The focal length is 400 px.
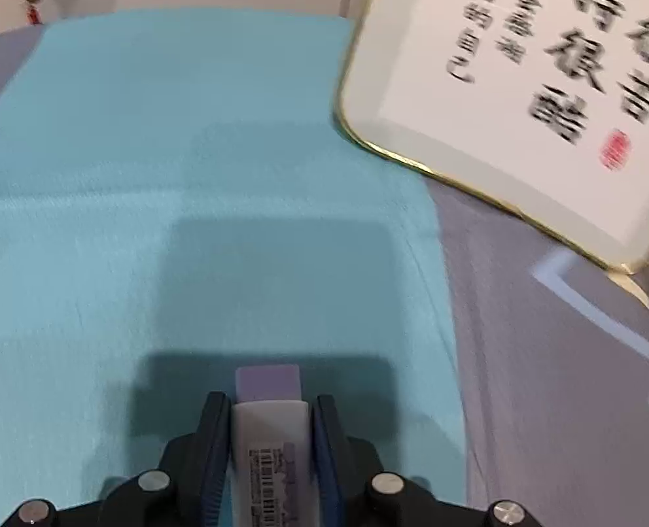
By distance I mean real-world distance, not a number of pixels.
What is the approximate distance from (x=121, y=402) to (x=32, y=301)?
0.056 m

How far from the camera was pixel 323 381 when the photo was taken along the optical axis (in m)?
0.131

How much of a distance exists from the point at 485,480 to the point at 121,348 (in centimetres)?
13.9

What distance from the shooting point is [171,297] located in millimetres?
135

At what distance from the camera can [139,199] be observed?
0.501 ft

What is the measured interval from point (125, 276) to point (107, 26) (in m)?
0.213

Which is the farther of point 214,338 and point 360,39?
point 360,39

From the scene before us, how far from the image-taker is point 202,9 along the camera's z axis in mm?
243

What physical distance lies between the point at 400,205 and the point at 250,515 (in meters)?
0.135

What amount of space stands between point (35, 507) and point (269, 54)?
0.242 m

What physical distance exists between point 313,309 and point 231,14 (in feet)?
0.747

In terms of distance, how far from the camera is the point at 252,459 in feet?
0.319

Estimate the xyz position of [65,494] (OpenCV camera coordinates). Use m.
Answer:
(-0.083, 0.074, 0.094)

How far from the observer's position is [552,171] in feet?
0.552

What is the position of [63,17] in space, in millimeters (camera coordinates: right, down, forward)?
(-337, -353, 385)

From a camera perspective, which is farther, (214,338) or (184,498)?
(214,338)

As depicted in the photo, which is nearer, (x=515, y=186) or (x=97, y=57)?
(x=515, y=186)

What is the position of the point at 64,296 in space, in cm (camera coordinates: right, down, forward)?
(-9.6, 1.0, 12.7)

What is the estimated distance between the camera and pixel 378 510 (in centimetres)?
7.0

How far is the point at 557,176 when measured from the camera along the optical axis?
16.9 cm

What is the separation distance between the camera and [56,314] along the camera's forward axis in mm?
123

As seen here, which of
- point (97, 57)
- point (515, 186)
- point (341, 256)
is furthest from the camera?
point (97, 57)

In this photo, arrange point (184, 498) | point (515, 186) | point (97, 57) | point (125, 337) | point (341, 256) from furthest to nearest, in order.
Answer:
point (97, 57) → point (515, 186) → point (341, 256) → point (125, 337) → point (184, 498)
